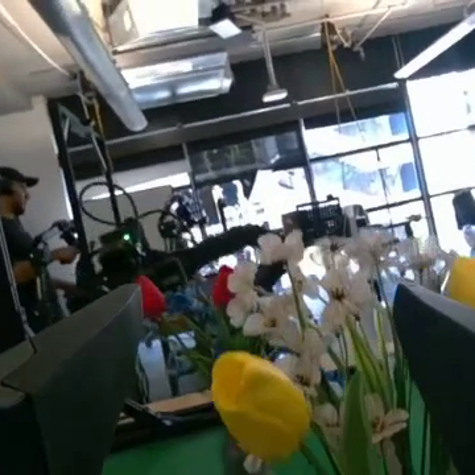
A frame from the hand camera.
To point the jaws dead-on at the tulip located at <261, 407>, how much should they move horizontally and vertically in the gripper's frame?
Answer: left 2mm, down 63mm
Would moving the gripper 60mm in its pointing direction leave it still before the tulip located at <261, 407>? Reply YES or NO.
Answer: NO
